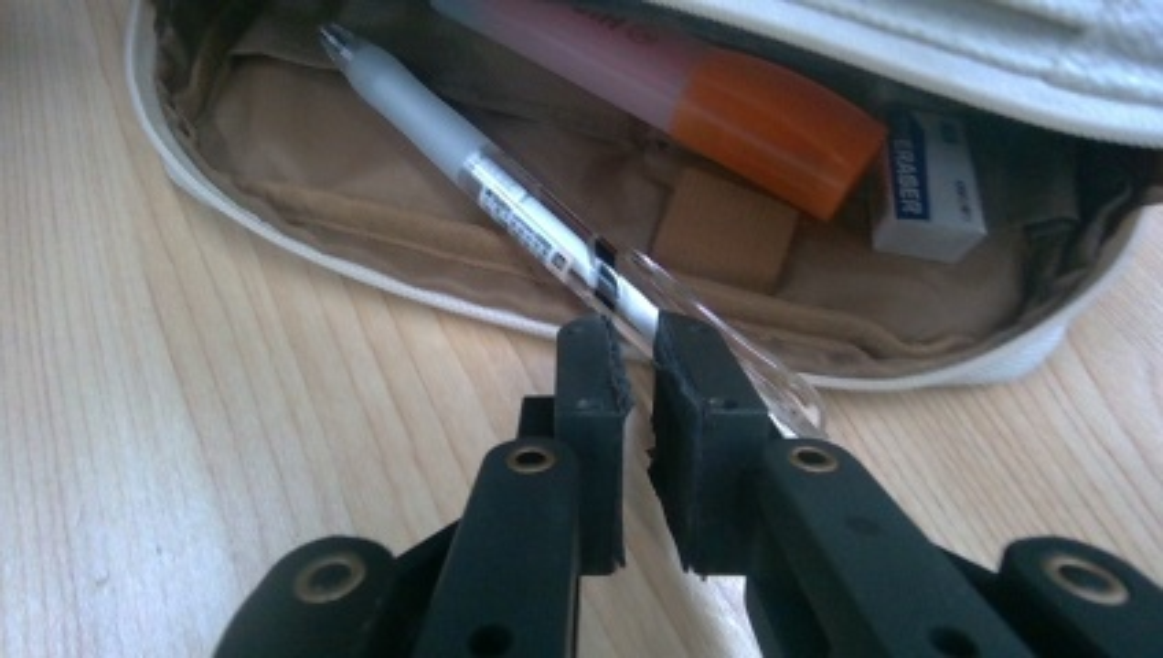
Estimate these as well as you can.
Can you estimate how wide the tan block seen at (720, 228) actually is?
1) 3 centimetres 2) 1 centimetre 3) 12 centimetres 4) 6 centimetres
1) 3 centimetres
how far the white eraser seen at (925, 187) from the orange-capped marker seen at (687, 94)
1) 4 centimetres 2) 3 centimetres 3) 5 centimetres
3) 5 centimetres
What is the depth value of the orange-capped marker seen at (687, 94)?
1) 13 centimetres 2) 27 centimetres
1) 13 centimetres
I want to know how far the white eraser seen at (925, 187) is from the camera.
1) 1 centimetre 2) 3 centimetres 3) 6 centimetres 4) 12 centimetres
4) 12 centimetres
